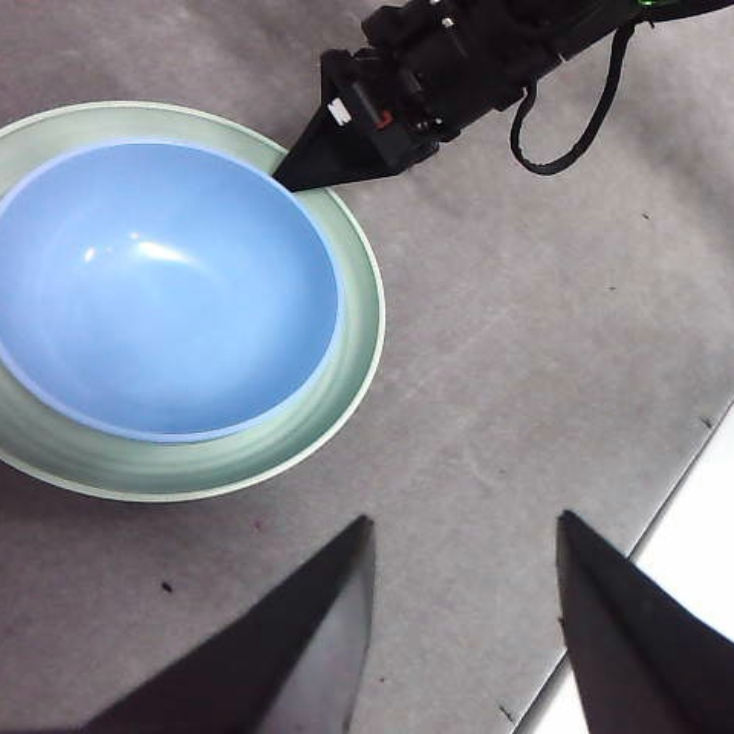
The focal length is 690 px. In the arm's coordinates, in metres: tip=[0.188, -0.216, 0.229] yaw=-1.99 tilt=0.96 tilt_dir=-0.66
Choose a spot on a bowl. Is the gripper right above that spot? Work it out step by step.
Bowl: at (152, 283)
Spot straight below the gripper: (309, 691)
Gap right in the picture ≈ -0.099 m
Gap up in the picture ≈ 0.173 m
Picture right, in the arm's axes = (cos(yaw), sin(yaw)) = (cos(-1.99), sin(-1.99)) = (-0.407, -0.913)
Picture up, in the arm's axes = (-sin(yaw), cos(yaw)) = (0.913, -0.407)
Move = gap right × picture right + gap up × picture up = -0.099 × (-0.407, -0.913) + 0.173 × (0.913, -0.407) = (0.198, 0.020) m
New position = tip + move = (0.188, -0.216) + (0.198, 0.020) = (0.386, -0.196) m
Length of the move = √(0.198² + 0.020²) = 0.199 m
Lined up (within 0.02 m)? 0.199 ≥ 0.02, so no
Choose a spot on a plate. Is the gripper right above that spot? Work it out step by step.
Plate: at (369, 306)
Spot straight below the gripper: (309, 691)
Gap right in the picture ≈ 0.003 m
Gap up in the picture ≈ 0.173 m
Picture right, in the arm's axes = (cos(yaw), sin(yaw)) = (cos(-1.99), sin(-1.99)) = (-0.407, -0.913)
Picture up, in the arm's axes = (-sin(yaw), cos(yaw)) = (0.913, -0.407)
Move = gap right × picture right + gap up × picture up = 0.003 × (-0.407, -0.913) + 0.173 × (0.913, -0.407) = (0.157, -0.073) m
New position = tip + move = (0.188, -0.216) + (0.157, -0.073) = (0.345, -0.289) m
Length of the move = √(0.157² + (-0.073)²) = 0.173 m
Lined up (within 0.02 m)? 0.173 ≥ 0.02, so no
